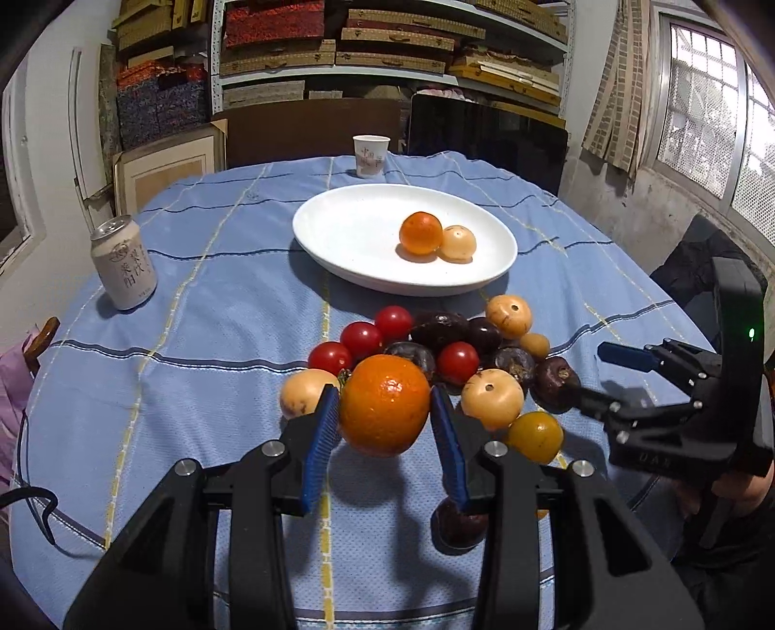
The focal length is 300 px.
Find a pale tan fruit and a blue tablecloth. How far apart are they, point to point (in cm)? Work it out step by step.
Pale tan fruit: at (457, 243), depth: about 30.7 cm
Blue tablecloth: at (203, 349), depth: about 21.2 cm
Difference across the image: about 25.0 cm
Depth difference = 30.7 - 21.2 = 9.5 cm
Straight-line distance = sqrt(difference across the image^2 + depth difference^2) = sqrt(25.0^2 + 9.5^2) = 26.7 cm
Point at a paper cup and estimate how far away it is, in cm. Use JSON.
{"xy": [370, 155], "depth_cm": 51.3}
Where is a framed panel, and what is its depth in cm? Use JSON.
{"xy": [164, 169], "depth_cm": 98.3}
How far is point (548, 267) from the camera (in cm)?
33.3
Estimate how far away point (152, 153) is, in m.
0.921
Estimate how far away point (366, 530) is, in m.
0.131
